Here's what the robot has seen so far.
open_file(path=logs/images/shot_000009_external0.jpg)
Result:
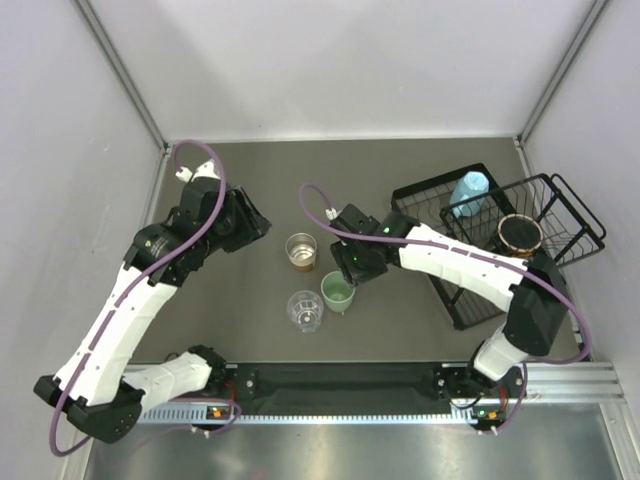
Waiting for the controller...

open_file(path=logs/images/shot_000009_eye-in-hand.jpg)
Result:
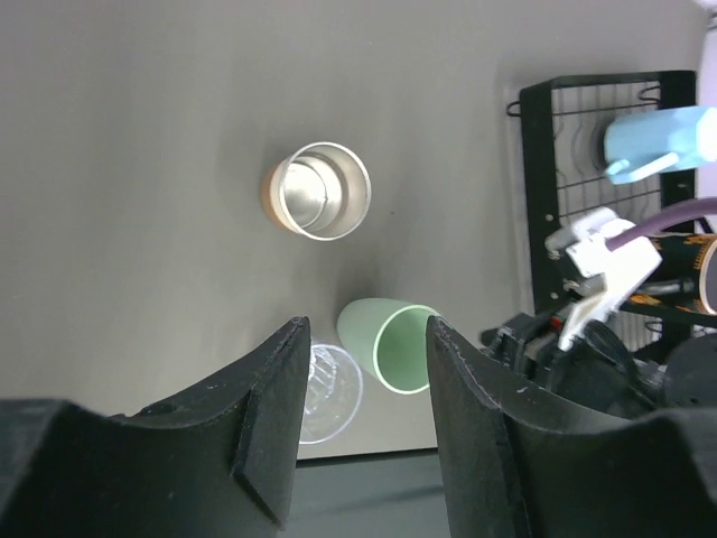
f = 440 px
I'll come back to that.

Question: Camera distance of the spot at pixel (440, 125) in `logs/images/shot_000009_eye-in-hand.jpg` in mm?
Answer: approximately 487 millimeters

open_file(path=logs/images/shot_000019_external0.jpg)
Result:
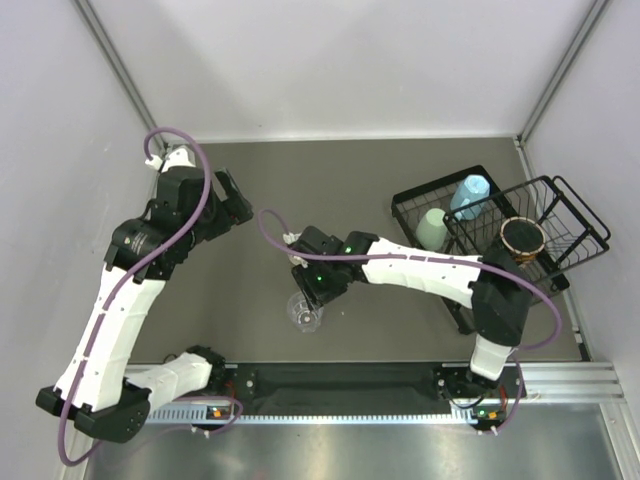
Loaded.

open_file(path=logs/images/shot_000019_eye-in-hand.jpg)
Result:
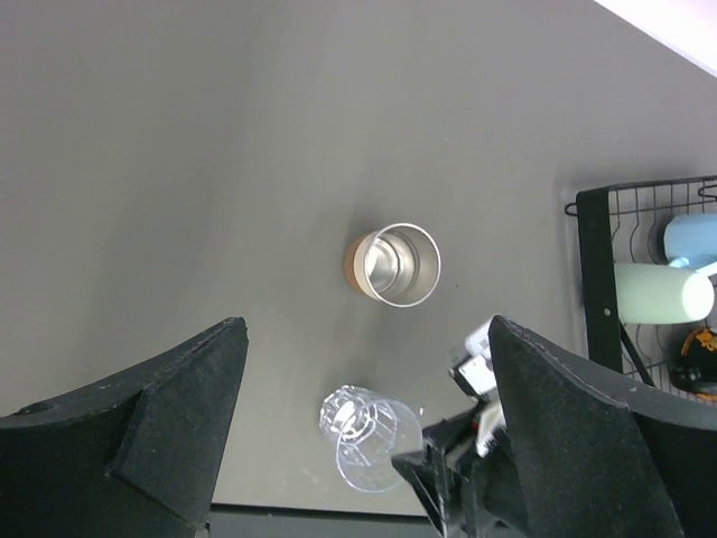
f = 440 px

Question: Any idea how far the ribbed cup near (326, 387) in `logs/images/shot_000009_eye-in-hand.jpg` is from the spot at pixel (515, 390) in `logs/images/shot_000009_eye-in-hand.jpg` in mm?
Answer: approximately 392 millimeters

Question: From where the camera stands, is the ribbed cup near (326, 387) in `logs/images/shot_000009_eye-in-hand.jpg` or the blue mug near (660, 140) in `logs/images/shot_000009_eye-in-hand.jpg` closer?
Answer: the ribbed cup

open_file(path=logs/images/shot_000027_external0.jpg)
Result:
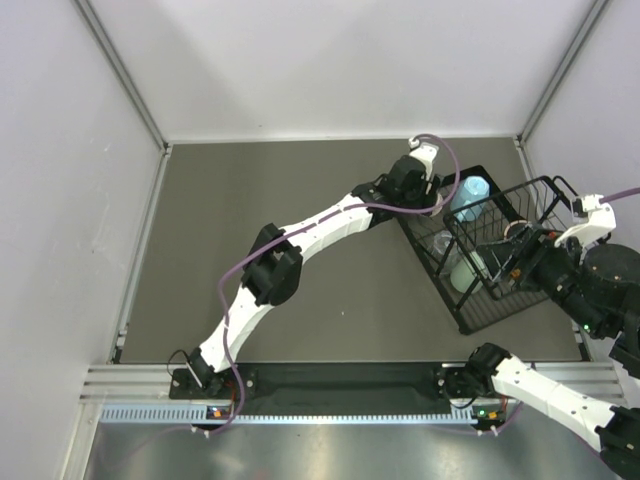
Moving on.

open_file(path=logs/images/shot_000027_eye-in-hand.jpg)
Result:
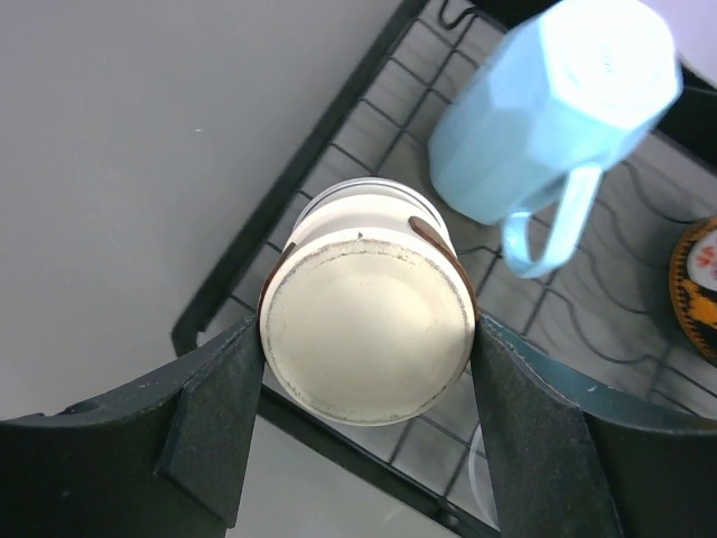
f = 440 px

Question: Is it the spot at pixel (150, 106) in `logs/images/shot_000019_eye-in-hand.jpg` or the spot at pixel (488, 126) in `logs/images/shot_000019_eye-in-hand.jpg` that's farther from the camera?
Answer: the spot at pixel (488, 126) in `logs/images/shot_000019_eye-in-hand.jpg`

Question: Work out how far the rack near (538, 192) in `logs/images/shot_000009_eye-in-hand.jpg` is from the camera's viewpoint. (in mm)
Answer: approximately 514 millimeters

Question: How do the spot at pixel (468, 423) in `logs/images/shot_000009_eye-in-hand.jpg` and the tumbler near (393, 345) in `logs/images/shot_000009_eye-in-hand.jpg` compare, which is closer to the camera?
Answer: the spot at pixel (468, 423) in `logs/images/shot_000009_eye-in-hand.jpg`

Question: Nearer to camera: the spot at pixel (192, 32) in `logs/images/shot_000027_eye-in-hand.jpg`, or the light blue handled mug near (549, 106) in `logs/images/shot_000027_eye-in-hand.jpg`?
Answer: the light blue handled mug near (549, 106) in `logs/images/shot_000027_eye-in-hand.jpg`

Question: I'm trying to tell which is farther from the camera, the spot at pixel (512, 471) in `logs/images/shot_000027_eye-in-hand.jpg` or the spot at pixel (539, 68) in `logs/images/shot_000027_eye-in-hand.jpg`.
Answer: the spot at pixel (539, 68) in `logs/images/shot_000027_eye-in-hand.jpg`

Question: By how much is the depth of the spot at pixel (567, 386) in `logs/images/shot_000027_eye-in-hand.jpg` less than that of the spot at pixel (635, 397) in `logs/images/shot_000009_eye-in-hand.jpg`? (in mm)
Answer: 179 millimeters

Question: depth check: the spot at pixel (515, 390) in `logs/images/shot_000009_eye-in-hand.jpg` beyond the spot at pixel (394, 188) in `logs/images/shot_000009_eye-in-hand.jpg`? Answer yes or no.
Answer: no

